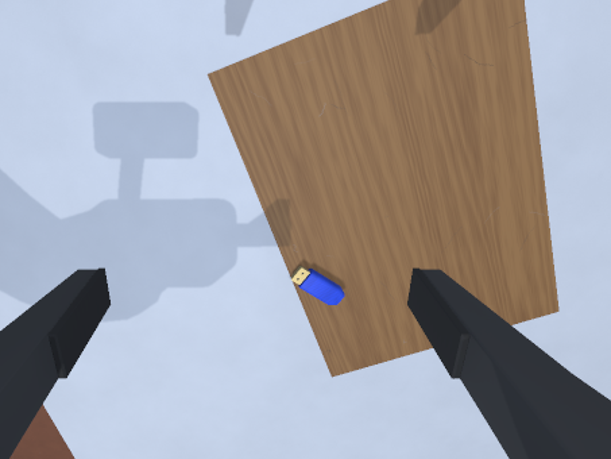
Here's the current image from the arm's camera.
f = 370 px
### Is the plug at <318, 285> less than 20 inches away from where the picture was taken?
Yes

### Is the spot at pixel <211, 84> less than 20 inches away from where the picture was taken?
Yes

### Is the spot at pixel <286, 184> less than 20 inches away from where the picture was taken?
Yes

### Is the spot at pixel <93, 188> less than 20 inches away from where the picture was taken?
Yes

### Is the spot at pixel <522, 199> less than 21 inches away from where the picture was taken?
Yes

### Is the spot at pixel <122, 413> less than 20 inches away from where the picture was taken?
Yes

